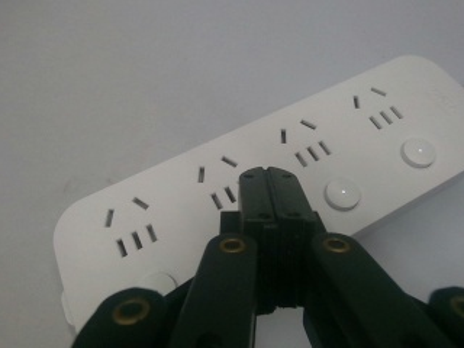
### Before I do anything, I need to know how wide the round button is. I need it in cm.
1.5 cm.

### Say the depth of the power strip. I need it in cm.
13.4 cm.

